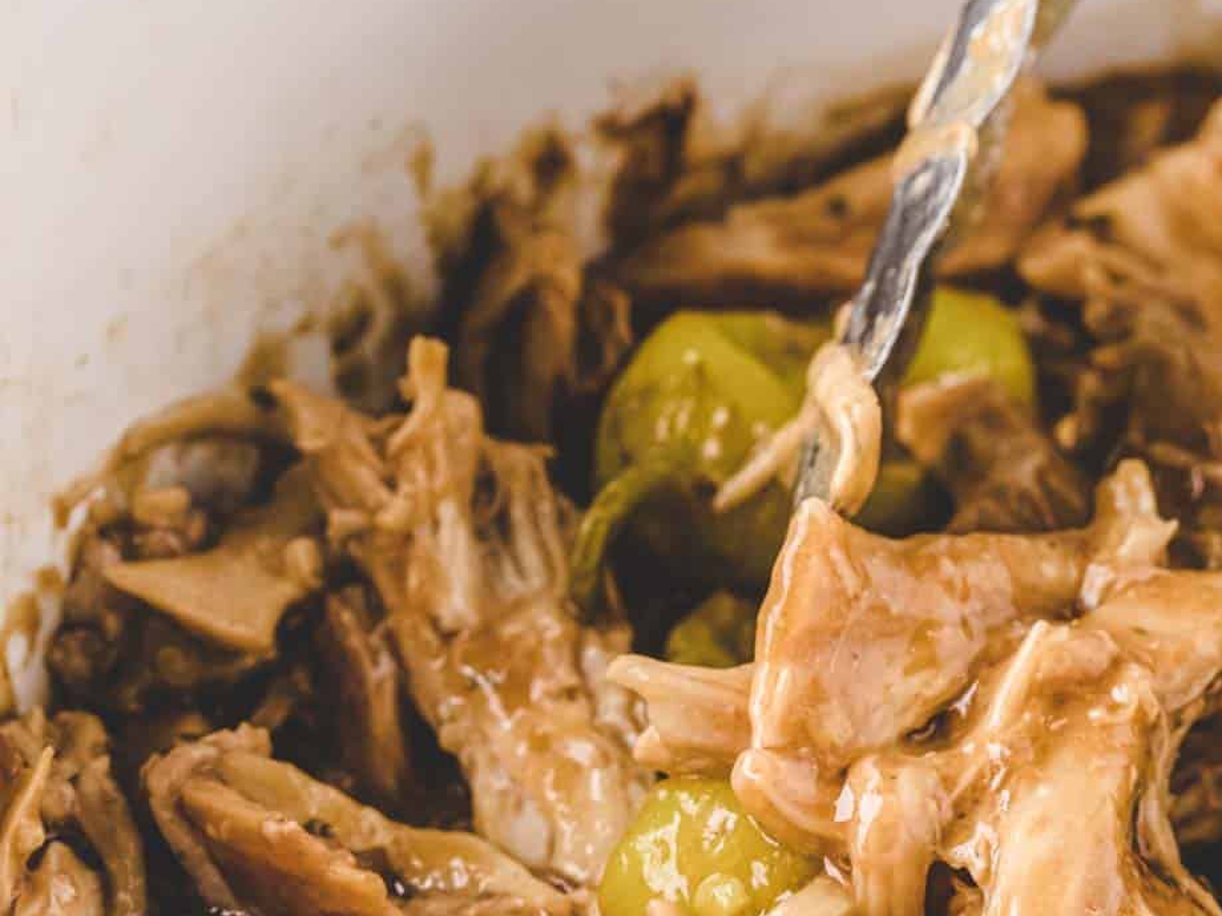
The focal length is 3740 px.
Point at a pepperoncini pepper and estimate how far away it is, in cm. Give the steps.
Pixel: (730, 419)
Endpoints: (583, 520), (1017, 323)
Span in pixels = √((1017 − 583)² + (520 − 323)²) = 477 px
Real span ≈ 5.0 cm
Depth = focal length × real span / span in pixels = 3740 × 5.0 / 477 = 39.2 cm
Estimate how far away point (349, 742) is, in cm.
37.1
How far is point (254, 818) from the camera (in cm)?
34.7
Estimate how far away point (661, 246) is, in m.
0.422
